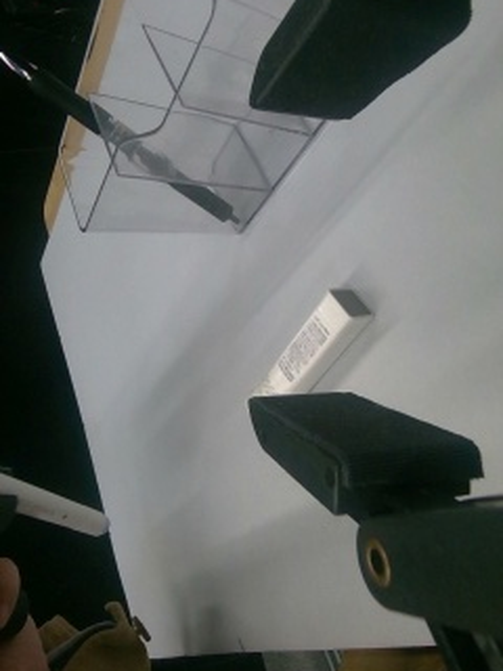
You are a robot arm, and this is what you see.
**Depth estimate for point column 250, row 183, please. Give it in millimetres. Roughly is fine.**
246 mm.

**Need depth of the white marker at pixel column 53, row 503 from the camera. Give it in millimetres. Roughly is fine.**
229 mm.

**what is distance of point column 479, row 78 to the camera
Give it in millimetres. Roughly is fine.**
167 mm.

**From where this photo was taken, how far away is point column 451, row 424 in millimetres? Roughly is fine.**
194 mm.

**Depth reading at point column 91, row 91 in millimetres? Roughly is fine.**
222 mm.

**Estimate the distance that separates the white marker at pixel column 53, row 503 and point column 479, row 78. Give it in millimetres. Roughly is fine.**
266 mm.

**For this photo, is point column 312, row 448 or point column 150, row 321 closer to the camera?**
Point column 312, row 448.

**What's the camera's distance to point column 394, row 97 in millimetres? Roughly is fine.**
195 mm.

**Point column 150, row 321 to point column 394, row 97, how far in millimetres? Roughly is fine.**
276 mm.

